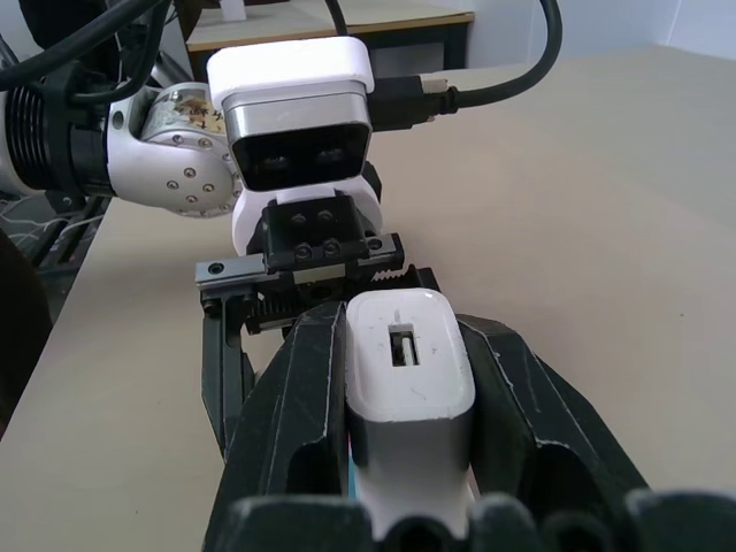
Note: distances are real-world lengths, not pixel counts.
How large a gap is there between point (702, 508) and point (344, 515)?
39 mm

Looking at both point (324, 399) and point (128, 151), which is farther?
point (128, 151)

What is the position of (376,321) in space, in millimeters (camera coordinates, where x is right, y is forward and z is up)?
(3, 89, -9)

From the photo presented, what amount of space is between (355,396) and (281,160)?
0.090 metres

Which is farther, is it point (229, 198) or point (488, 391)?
point (229, 198)

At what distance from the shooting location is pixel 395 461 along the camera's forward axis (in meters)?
0.078

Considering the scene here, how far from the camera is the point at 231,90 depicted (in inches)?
4.80

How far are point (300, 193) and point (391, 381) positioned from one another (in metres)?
0.115

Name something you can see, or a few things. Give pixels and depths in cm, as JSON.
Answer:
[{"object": "white charger", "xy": [408, 368], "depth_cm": 7.9}]

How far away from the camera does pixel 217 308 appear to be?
16.1cm

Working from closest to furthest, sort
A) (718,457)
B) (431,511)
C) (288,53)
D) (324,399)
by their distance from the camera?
(324,399)
(431,511)
(288,53)
(718,457)

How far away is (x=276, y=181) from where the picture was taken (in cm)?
15.4

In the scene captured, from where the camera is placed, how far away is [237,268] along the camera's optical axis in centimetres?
16.4

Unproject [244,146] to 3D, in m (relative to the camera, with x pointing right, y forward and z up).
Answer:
(-0.033, 0.129, 0.037)

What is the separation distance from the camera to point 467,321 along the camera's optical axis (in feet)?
0.299

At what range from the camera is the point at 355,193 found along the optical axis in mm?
189

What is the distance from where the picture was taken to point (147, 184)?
225 millimetres

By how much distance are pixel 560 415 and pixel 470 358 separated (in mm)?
21
